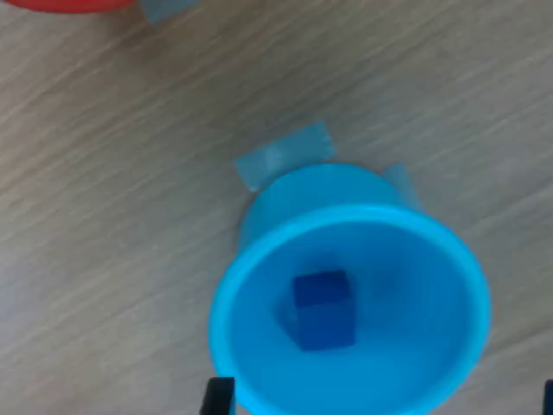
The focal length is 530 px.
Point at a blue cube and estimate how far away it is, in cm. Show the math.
Location: (323, 298)
Opposite edges: (321, 273), (328, 349)
Span in the image = √((328 − 321)² + (349 − 273)²) = 76 px
Physical span ≈ 3.6 cm
Depth = focal length × physical span / span in the image = 530 × 3.6 / 76 = 25.1 cm
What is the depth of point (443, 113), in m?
0.235
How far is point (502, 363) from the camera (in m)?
0.291
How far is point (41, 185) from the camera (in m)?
0.240
